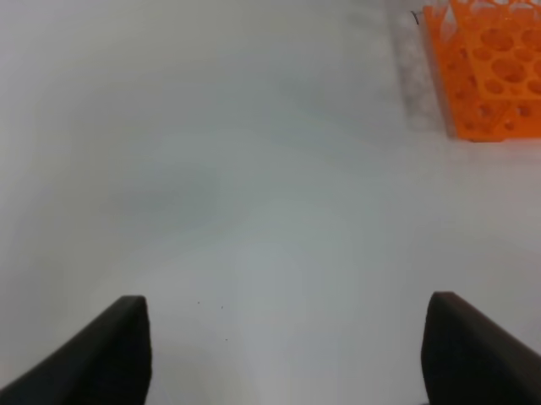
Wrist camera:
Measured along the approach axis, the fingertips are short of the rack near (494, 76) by 0.311 meters.
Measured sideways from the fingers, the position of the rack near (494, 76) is 0.171 meters to the right.
